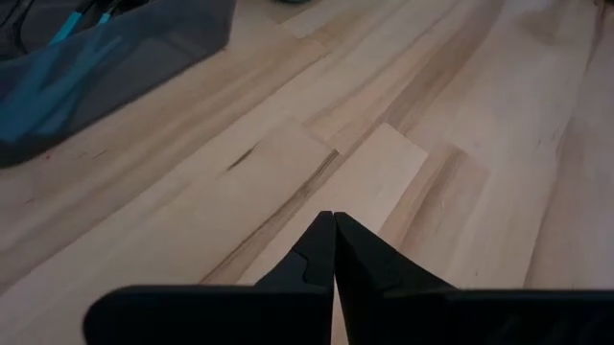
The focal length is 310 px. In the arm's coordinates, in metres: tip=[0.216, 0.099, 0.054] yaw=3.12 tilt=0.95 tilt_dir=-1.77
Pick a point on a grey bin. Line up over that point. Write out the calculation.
Grey bin: at (59, 105)
Spot straight below the gripper: (299, 278)
Gap right in the picture ~ -0.136 m
Gap up in the picture ~ 0.076 m
Picture right, in the arm's axes = (cos(yaw), sin(yaw)) = (cos(3.12), sin(3.12)) = (-1.000, 0.022)
Picture up, in the arm's axes = (-sin(yaw), cos(yaw)) = (-0.022, -1.000)
Move = gap right * picture right + gap up * picture up = -0.136 * (-1.000, 0.022) + 0.076 * (-0.022, -1.000) = (0.134, -0.079) m
Goal = tip + move = (0.216, 0.099) + (0.134, -0.079) = (0.350, 0.020) m
Distance to move = sqrt(0.134**2 + (-0.079)**2) = 0.156 m
Already lined up (within 0.02 m)? 0.156 >= 0.02, so no
